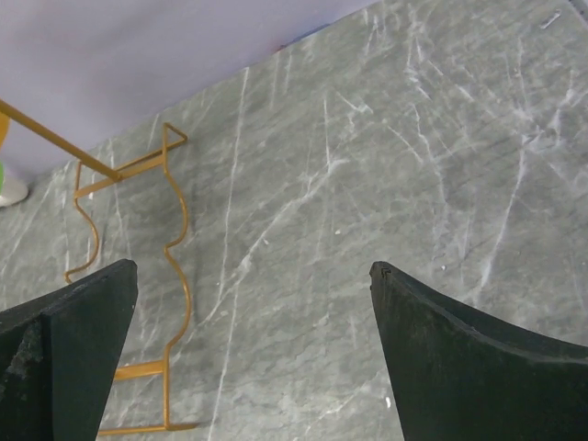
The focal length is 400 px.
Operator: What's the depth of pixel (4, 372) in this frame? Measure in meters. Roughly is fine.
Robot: The camera is 0.07 m from pixel (4, 372).
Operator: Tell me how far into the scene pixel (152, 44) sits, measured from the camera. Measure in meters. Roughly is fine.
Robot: It's roughly 0.49 m from the lens.
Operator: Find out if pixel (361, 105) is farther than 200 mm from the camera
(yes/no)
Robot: Yes.
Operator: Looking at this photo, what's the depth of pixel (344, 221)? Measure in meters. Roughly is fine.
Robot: I'd estimate 0.39 m.
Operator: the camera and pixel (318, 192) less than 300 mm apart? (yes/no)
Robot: No.
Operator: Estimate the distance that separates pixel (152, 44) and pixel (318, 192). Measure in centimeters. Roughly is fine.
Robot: Somewhere around 29 cm.
